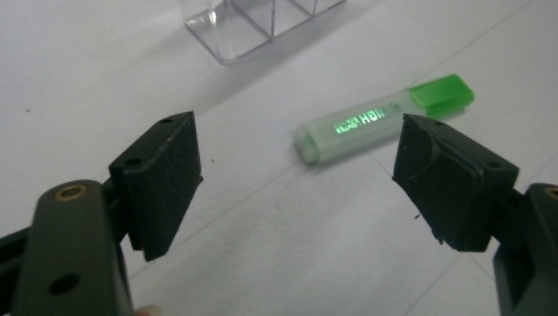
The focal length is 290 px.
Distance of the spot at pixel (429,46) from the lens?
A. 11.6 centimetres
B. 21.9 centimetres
B
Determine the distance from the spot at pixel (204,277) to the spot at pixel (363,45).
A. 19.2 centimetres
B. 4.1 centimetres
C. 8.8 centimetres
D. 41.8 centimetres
A
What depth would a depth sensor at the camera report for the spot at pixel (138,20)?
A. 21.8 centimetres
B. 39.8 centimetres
A
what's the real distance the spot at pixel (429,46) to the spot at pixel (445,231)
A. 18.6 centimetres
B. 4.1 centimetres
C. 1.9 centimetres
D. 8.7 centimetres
A
